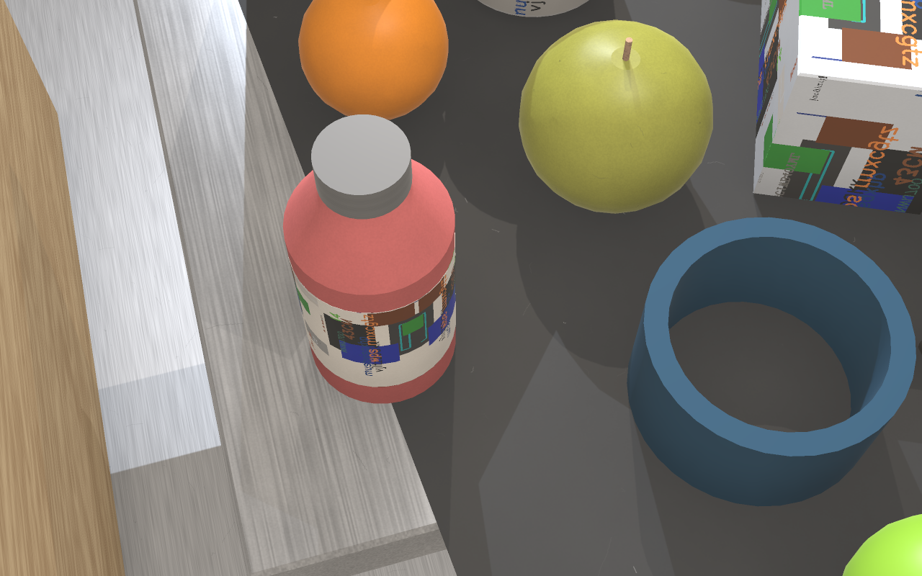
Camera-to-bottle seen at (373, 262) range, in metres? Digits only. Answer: 0.370
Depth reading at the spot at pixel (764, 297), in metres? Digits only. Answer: 0.464
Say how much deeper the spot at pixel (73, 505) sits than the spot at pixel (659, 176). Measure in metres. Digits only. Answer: 0.584
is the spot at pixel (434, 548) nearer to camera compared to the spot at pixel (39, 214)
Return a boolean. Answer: true
